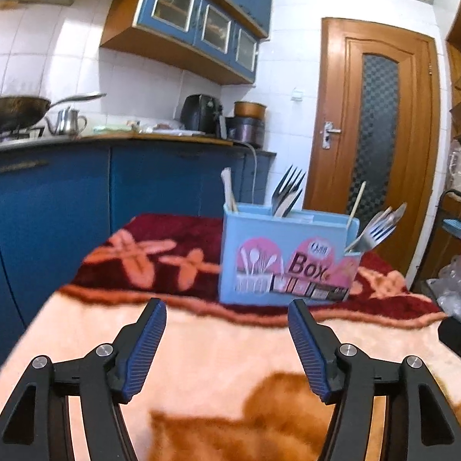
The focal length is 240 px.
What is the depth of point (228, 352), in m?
0.207
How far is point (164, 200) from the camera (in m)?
0.892
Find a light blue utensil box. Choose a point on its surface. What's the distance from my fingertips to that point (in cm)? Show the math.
Where the fingertips would meet: at (229, 302), depth ≈ 13.1 cm
Light blue utensil box: at (274, 261), depth ≈ 26.8 cm
Ahead = object depth - fingertip depth = 26.8 - 13.1 = 13.7 cm
Right of the fingertips ≈ 5.1 cm
Down from the fingertips ≈ -1.1 cm
Total distance = √(ahead² + right² + down²) = √(13.7² + 5.1² + (-1.1)²) = 14.7 cm
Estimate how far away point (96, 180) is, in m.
0.617
